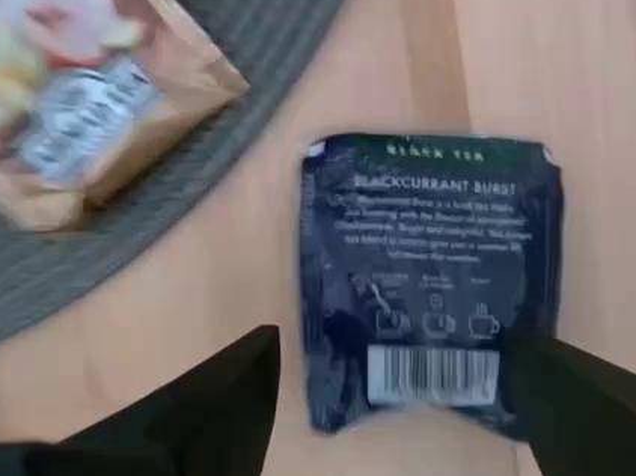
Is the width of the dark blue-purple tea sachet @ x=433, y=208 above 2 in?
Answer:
yes
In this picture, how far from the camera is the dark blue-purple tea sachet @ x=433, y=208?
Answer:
approx. 11.6 cm
